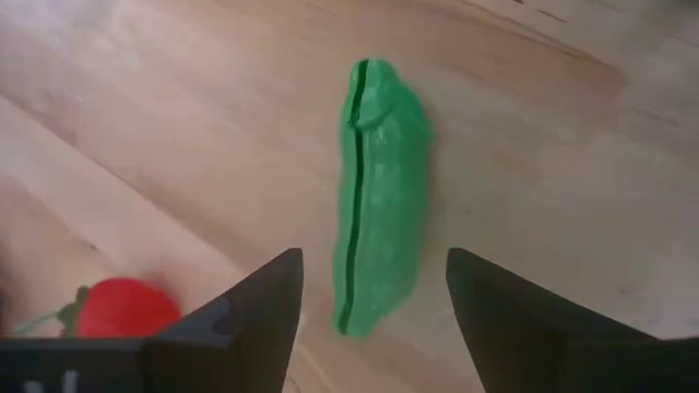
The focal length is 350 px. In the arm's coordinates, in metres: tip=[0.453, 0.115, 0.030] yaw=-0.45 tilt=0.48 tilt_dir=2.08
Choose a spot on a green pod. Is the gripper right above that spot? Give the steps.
Green pod: pixel (377, 197)
Spot straight below the gripper: (396, 246)
Offset right in the picture ≈ -0.006 m
Offset up in the picture ≈ 0.017 m
Picture right, in the arm's axes = (cos(yaw), sin(yaw)) = (cos(-0.45), sin(-0.45)) = (0.900, -0.435)
Picture up, in the arm's axes = (-sin(yaw), cos(yaw)) = (0.435, 0.900)
Move = offset right × picture right + offset up × picture up = -0.006 × (0.900, -0.435) + 0.017 × (0.435, 0.900) = (0.002, 0.018) m
New position = tip + move = (0.453, 0.115) + (0.002, 0.018) = (0.455, 0.133) m
Distance to move = √(0.002² + 0.018²) = 0.018 m
Lined up (within 0.02 m)? 0.018 < 0.02, so yes
